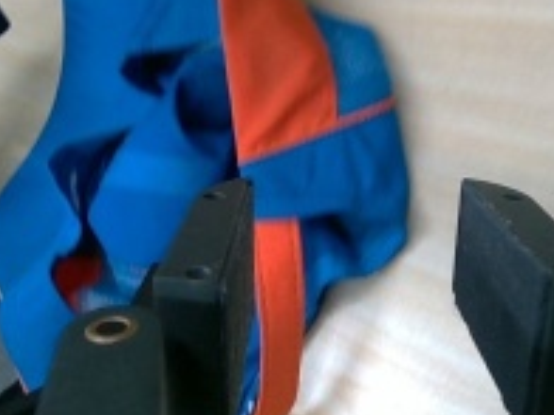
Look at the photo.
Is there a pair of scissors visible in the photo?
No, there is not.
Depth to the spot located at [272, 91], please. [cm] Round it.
19 cm
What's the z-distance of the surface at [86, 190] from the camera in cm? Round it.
28 cm
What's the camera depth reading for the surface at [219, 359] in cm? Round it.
7 cm
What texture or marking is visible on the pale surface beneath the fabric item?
Faint, wood-like streaks.
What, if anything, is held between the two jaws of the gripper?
Nothing is held.
